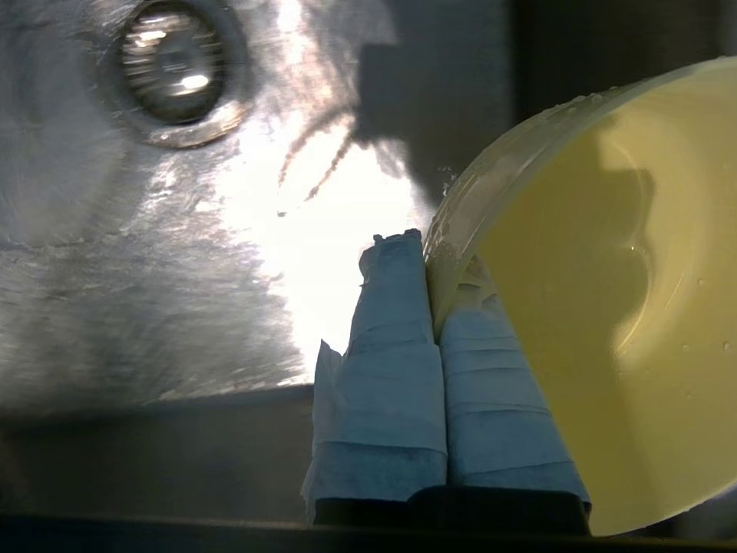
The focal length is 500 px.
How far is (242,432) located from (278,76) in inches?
11.23

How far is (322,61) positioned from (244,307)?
0.667 feet

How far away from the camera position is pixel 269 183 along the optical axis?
39.4cm

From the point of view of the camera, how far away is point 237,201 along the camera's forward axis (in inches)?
15.55

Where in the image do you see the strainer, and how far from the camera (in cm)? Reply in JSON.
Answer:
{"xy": [173, 65], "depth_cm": 36.2}

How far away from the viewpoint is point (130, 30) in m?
0.354

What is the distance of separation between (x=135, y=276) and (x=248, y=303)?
0.302 ft

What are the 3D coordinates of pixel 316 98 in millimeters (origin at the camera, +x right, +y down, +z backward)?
(-40, -136, -381)

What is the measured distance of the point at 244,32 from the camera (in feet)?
1.192

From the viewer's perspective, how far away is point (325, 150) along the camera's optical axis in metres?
0.392

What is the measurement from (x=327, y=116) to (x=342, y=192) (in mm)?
59

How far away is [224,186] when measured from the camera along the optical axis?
0.391m

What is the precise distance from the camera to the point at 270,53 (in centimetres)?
36.8

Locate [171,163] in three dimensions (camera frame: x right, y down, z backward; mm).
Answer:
(-150, -86, -382)

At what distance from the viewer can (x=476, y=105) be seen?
1.253 ft

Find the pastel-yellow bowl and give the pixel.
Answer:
(659, 293)
